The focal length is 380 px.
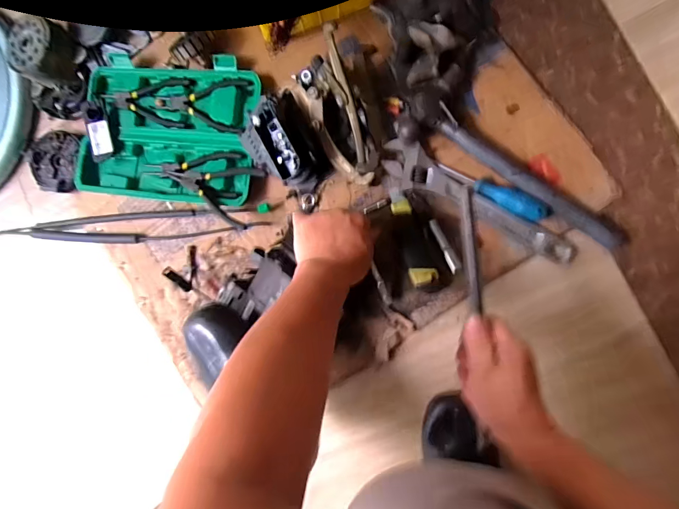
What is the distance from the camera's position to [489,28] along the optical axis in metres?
0.565

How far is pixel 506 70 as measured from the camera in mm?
567

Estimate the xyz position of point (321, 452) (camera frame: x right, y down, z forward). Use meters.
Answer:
(-0.030, 0.302, 0.583)

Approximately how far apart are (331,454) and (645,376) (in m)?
0.447

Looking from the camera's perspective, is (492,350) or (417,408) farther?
(417,408)

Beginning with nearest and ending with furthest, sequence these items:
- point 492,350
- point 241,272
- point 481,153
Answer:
point 492,350 → point 481,153 → point 241,272

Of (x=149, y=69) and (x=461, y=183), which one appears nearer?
(x=461, y=183)

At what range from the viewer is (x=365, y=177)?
0.563m

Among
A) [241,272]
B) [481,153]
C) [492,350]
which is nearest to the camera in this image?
[492,350]

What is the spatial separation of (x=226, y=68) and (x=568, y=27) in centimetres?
50.1

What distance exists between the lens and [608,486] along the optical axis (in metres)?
0.313

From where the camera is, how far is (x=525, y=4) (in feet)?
1.889

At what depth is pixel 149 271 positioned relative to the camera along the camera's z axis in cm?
62.0

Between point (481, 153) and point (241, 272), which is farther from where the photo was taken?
point (241, 272)

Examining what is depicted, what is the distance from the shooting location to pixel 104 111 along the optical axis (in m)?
0.606

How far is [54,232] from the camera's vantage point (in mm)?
635

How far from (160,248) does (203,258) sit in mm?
82

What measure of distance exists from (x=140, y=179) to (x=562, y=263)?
0.659 m

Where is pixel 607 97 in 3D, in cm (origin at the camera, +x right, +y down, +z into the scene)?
(37.1, -21.9, 56.4)

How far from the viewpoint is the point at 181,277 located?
1.923 feet

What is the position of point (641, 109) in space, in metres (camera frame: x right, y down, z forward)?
(0.412, -0.199, 0.560)

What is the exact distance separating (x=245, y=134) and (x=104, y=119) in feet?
0.846

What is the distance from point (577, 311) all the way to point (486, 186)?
0.718 feet
